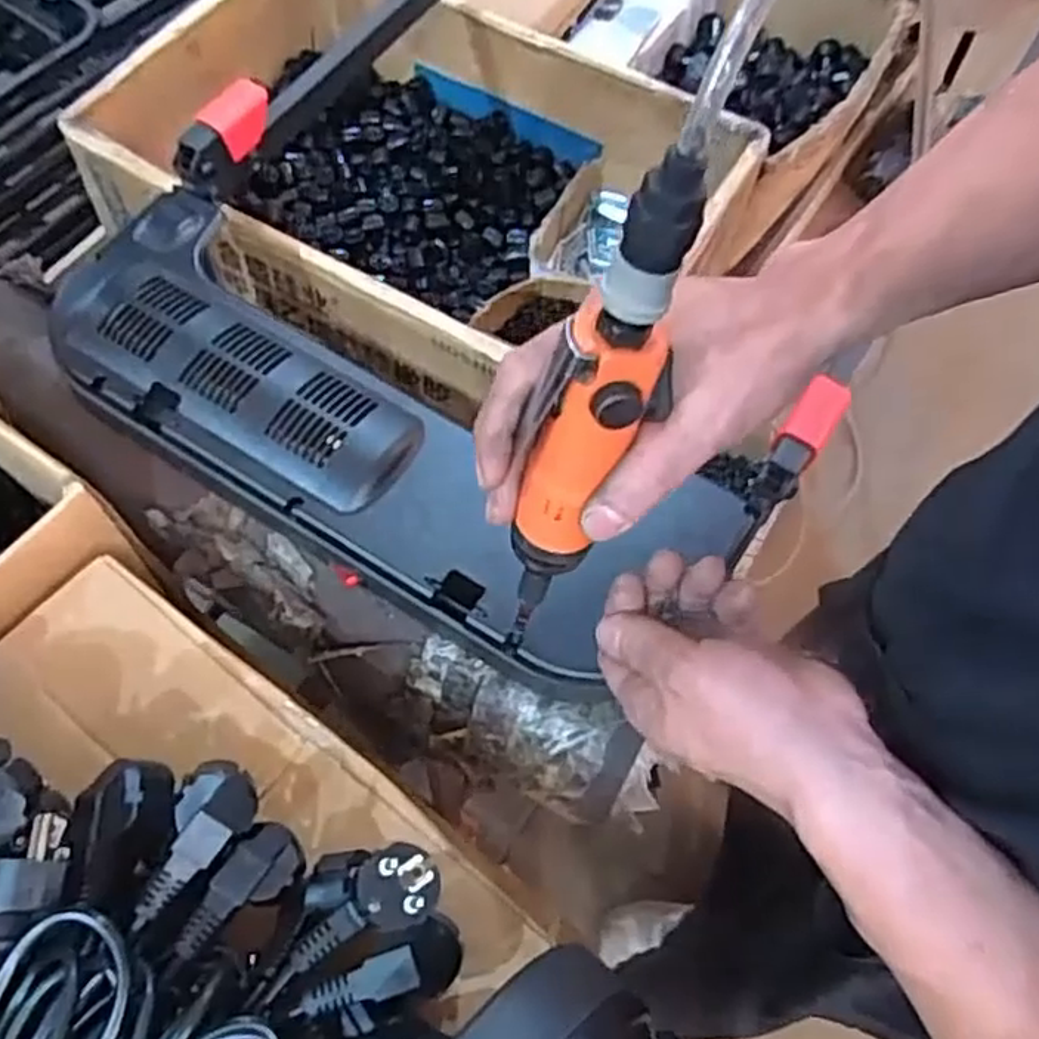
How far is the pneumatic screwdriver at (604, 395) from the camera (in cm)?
38.2
